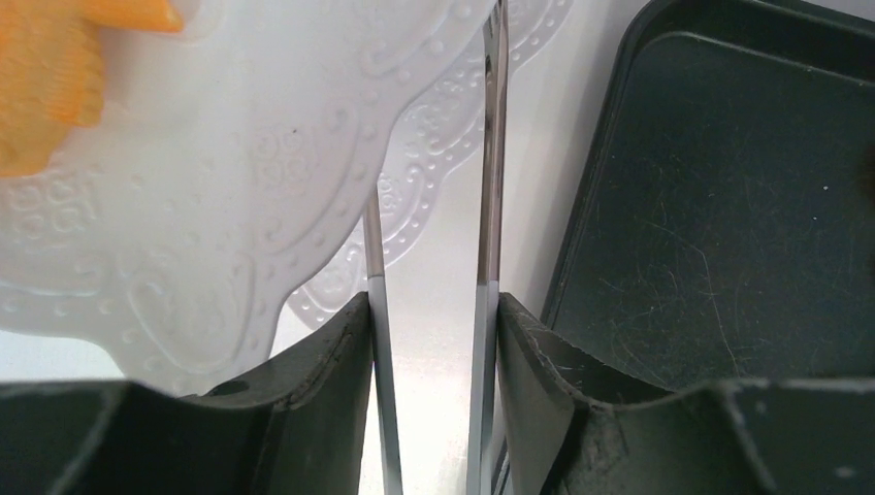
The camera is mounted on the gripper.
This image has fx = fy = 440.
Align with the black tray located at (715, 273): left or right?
Right, as far as I can tell.
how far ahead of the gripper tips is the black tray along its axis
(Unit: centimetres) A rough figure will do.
That'd be 6 centimeters.
